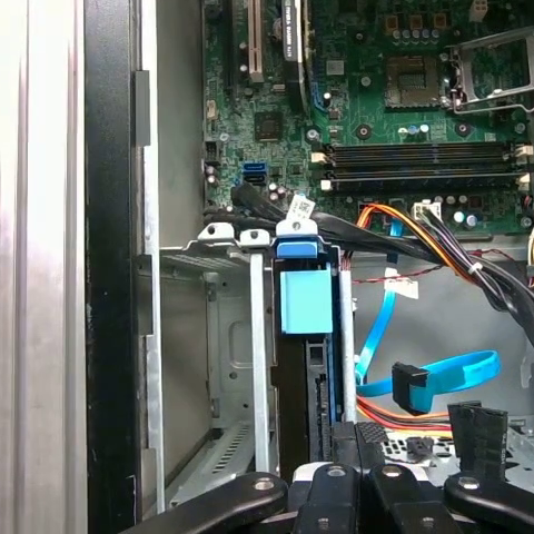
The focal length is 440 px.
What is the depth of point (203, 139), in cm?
33.8
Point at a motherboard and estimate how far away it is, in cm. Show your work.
Pixel: (338, 100)
Endpoints: (204, 119), (527, 119)
Size in the image = 527 - 204 = 323 px
Physical size ≈ 24.8 cm
Distance = focal length × physical size / size in the image = 440 × 24.8 / 323 = 33.8 cm
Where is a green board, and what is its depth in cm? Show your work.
Pixel: (356, 47)
Endpoints: (205, 119), (525, 119)
Size in the image = 525 - 205 = 320 px
Physical size ≈ 24.4 cm
Distance = focal length × physical size / size in the image = 440 × 24.4 / 320 = 33.5 cm
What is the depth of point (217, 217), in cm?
29.0
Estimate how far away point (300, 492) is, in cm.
10.6
